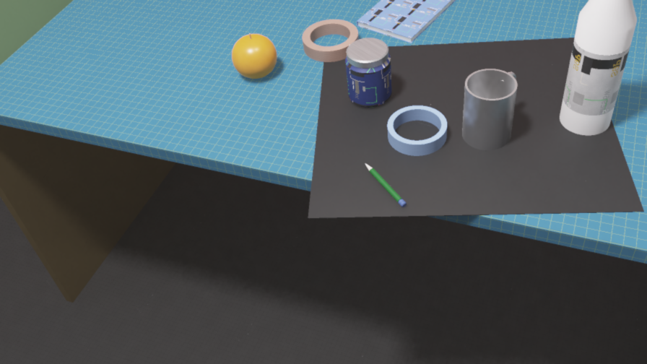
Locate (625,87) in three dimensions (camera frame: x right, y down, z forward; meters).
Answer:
(0.500, -0.156, 1.131)

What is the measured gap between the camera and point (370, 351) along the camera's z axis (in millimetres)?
1549

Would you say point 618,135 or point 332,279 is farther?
point 332,279

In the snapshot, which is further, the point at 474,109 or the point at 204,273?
the point at 204,273

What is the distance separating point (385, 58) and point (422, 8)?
290 mm

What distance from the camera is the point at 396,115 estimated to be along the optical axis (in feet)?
3.613

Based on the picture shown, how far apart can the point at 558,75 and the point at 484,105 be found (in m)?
0.249

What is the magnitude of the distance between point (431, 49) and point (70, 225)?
97.4 cm

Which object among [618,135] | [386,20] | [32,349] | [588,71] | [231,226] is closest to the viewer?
[588,71]

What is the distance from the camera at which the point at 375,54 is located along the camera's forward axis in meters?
1.099

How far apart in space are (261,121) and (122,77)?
0.320 m

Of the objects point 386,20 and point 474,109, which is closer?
point 474,109

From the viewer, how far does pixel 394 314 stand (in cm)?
161.1

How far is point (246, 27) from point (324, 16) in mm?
158

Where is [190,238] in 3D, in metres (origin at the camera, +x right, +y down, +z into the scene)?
(-0.357, 0.153, 1.841)

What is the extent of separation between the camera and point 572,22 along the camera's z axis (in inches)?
50.24

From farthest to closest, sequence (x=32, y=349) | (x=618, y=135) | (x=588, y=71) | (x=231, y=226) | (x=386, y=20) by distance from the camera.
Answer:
1. (x=231, y=226)
2. (x=32, y=349)
3. (x=386, y=20)
4. (x=618, y=135)
5. (x=588, y=71)

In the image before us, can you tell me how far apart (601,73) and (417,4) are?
0.472 meters

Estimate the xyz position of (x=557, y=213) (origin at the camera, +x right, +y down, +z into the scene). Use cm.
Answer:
(32.8, 4.4, 95.8)

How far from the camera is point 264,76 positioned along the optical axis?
4.058ft

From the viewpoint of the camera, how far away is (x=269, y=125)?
1154 millimetres

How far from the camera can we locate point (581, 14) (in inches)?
37.61

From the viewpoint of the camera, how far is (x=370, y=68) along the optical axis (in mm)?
1099
